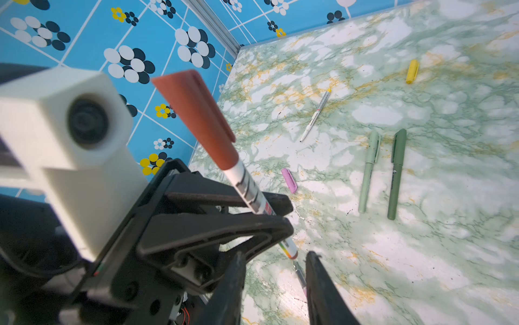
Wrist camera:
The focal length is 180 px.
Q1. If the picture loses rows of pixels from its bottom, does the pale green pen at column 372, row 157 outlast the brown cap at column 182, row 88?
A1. No

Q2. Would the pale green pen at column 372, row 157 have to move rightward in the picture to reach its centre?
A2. No

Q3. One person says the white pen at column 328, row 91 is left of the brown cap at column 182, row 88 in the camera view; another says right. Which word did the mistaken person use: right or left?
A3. Left

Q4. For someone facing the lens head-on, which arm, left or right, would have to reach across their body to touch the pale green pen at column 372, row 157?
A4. Right

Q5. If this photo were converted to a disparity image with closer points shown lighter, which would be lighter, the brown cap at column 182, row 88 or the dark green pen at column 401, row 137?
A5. The brown cap

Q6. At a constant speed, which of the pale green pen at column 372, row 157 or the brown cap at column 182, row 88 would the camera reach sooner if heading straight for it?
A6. The brown cap

